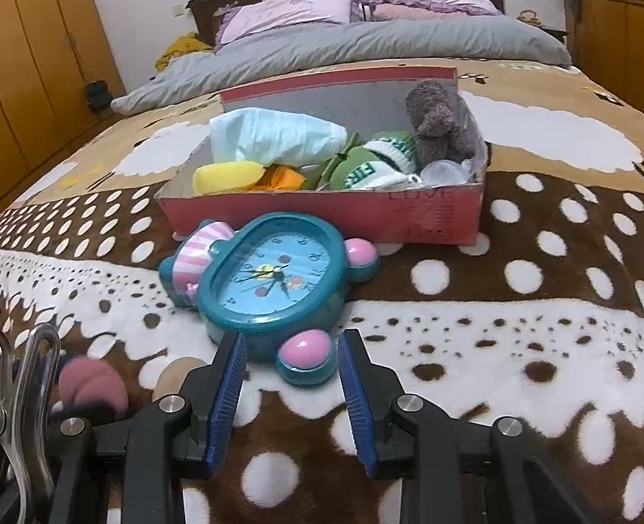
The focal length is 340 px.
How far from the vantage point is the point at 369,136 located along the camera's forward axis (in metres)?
0.36

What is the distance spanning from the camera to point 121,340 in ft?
0.72

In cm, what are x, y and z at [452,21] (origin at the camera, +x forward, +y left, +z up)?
(81.0, -42.8, 73.8)

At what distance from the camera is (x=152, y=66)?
86.27 inches

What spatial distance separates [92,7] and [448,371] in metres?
3.26

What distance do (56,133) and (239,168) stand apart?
243.2cm

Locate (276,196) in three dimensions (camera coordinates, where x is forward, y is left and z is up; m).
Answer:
(0.243, 0.033, 0.047)

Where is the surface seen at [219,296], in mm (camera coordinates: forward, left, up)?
(204, 63, -22)

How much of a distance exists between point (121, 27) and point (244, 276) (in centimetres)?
302.1

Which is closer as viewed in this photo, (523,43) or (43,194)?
(43,194)

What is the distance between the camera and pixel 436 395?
15.9 centimetres

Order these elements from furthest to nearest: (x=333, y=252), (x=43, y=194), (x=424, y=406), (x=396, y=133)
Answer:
(x=43, y=194) → (x=396, y=133) → (x=333, y=252) → (x=424, y=406)

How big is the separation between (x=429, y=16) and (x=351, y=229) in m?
1.50

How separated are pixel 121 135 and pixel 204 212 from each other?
2.730 feet

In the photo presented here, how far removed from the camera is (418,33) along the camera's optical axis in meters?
0.82

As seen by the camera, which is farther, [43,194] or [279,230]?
[43,194]

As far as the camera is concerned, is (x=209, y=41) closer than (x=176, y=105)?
No

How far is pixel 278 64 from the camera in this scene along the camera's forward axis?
93.6cm

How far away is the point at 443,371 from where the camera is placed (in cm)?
16.8

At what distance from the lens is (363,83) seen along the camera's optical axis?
0.32 m

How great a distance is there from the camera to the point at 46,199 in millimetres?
547

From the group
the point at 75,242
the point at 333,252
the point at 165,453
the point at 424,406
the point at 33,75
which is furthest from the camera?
the point at 33,75
